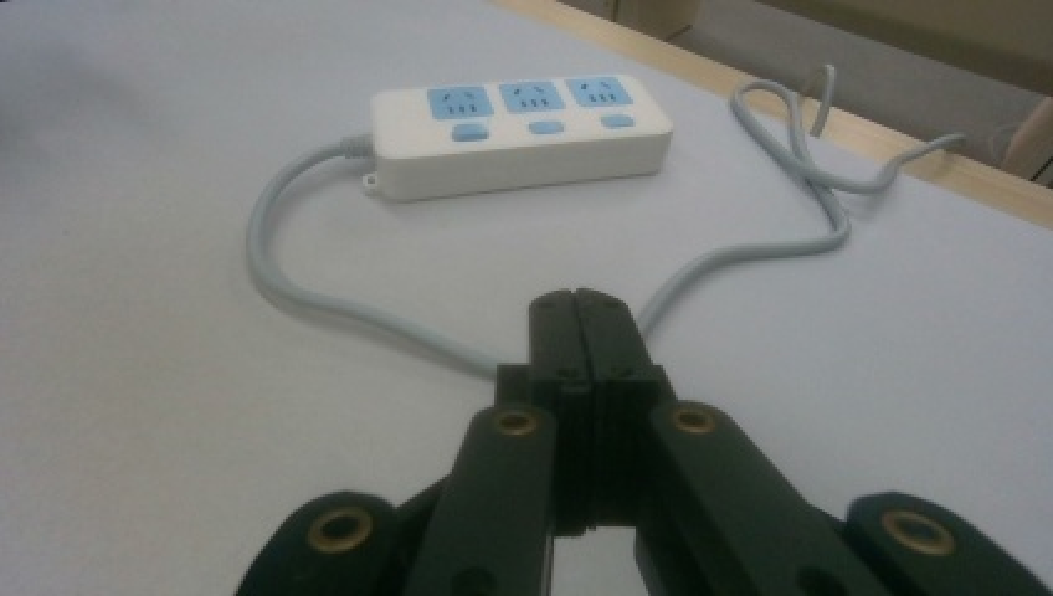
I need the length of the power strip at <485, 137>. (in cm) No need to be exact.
17cm
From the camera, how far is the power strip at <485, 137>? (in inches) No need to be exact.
11in
